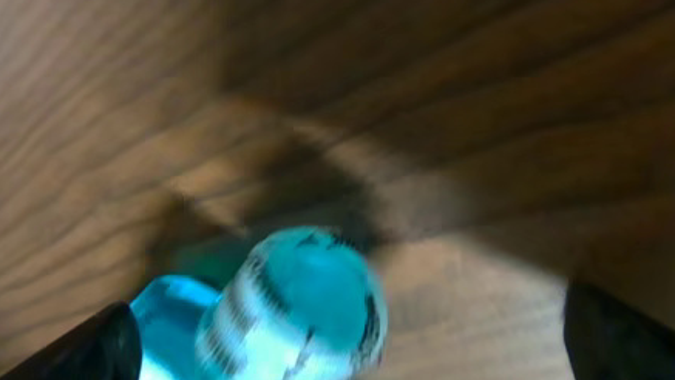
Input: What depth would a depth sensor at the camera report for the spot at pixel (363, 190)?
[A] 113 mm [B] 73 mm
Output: A
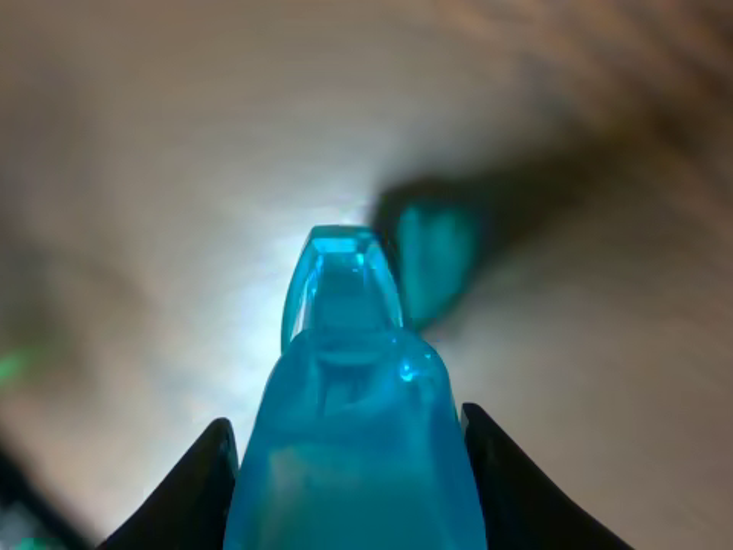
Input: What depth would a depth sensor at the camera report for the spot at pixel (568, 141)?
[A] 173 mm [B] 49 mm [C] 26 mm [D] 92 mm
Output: A
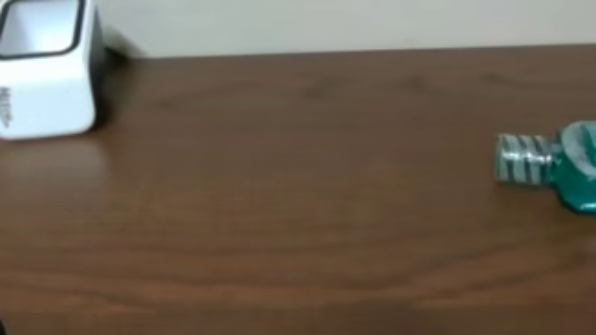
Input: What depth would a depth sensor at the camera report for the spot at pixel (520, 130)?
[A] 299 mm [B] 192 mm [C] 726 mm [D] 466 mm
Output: D
